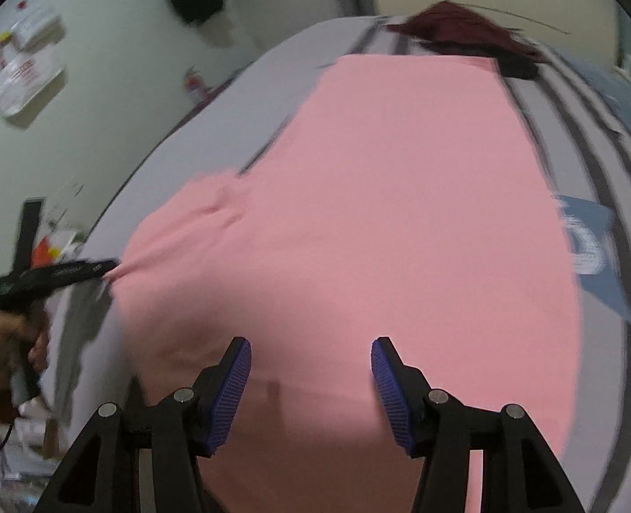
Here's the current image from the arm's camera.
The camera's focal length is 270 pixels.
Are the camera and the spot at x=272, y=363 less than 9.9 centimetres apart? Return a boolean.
False
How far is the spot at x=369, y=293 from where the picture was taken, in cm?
18.3 centimetres.
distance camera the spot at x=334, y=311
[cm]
18.3 centimetres.
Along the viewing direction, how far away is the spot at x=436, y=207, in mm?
204 millimetres.
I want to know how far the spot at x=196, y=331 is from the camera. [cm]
19.5 centimetres.
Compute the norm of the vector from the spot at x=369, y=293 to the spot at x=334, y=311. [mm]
26 millimetres.
